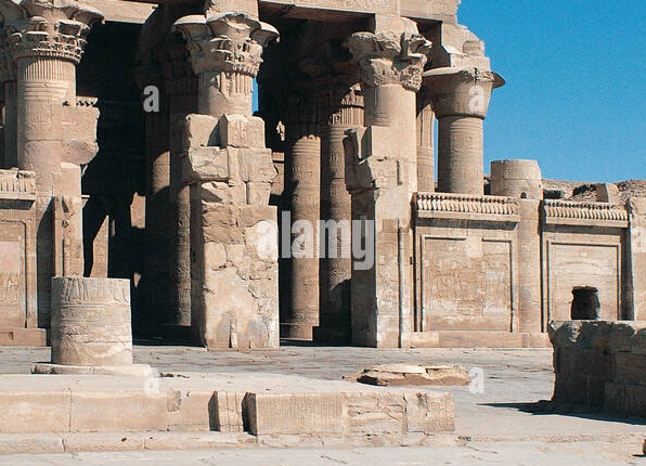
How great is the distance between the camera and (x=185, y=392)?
30.1 feet

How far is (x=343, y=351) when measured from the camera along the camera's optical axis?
22.1 meters

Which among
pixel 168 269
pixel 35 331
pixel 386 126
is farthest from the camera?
pixel 168 269

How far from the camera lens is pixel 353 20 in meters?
26.2

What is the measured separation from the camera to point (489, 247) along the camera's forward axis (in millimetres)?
24877

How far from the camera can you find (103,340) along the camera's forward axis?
1194 centimetres

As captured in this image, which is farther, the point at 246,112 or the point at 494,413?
the point at 246,112

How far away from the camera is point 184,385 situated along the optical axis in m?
9.99

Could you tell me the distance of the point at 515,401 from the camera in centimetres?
1293

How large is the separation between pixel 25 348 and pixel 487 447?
43.6 feet

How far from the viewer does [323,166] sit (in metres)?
29.2

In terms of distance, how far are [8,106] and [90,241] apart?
7935 mm

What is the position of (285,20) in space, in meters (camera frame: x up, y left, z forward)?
(5.85, 1.03, 29.31)

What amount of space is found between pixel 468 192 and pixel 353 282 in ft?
15.8

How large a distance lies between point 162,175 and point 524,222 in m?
10.5

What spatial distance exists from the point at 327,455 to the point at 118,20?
22.2m

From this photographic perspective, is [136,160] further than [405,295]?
Yes

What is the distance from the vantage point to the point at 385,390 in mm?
9478

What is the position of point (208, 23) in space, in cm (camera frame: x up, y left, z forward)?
(456, 250, 2321)

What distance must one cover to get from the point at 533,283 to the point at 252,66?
839 centimetres

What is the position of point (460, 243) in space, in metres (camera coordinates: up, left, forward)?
(-0.25, -3.20, 24.60)

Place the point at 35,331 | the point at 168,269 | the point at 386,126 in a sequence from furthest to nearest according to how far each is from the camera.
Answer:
the point at 168,269, the point at 386,126, the point at 35,331
